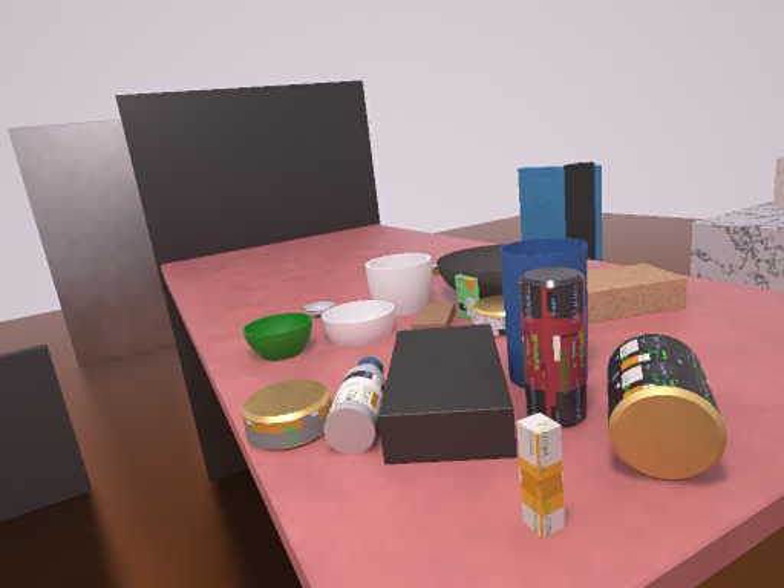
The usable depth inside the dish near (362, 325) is 34 millimeters.
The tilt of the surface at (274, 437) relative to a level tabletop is 90°.
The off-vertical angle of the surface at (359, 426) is 0°.
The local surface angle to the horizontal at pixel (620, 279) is 1°.
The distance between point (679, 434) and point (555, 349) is 109 millimeters.
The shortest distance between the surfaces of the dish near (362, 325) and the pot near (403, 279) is 28 millimeters.
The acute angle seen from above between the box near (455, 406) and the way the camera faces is 7°.
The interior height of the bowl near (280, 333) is 39 millimeters.
